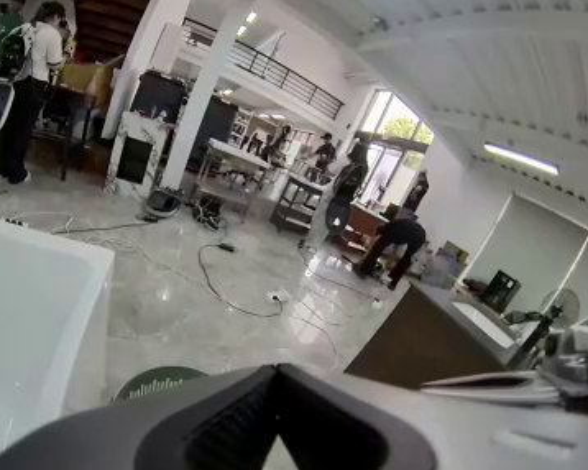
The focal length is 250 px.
Q: How far from the camera would you say the spot at column 342, row 368 is?
A: 4.5 ft.
Q: How far from the camera would you say the spot at column 273, row 329 is?
A: 4.7 ft.
Q: How far from the camera would you say the spot at column 156, row 283 is?
A: 4.2 ft.
Q: How far from the camera would you say the spot at column 478, row 91 is?
A: 8.6 ft.
Q: How far from the camera would you say the spot at column 278, row 278 is?
A: 6.8 ft.
